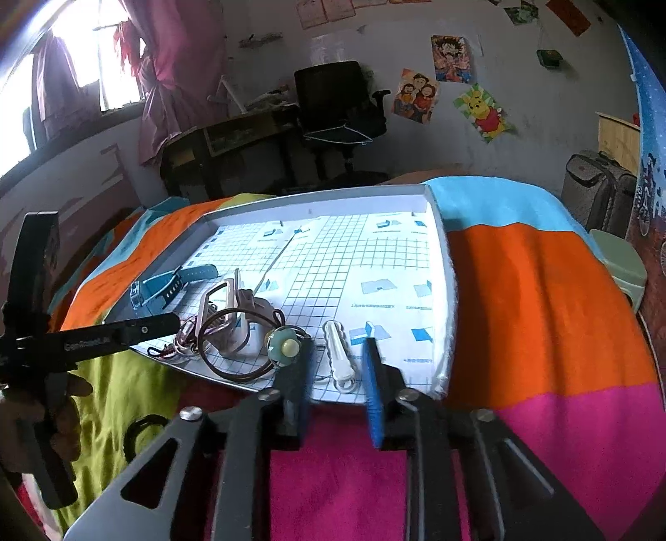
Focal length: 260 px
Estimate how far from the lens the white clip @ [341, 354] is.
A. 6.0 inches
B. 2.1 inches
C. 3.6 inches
A

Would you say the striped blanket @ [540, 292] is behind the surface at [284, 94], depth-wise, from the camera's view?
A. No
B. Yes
A

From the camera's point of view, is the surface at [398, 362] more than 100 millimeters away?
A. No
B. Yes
B

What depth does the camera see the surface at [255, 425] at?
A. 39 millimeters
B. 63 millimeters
B

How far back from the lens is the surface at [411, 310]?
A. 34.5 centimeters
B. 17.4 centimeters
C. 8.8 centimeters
B

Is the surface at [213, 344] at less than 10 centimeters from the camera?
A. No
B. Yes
A

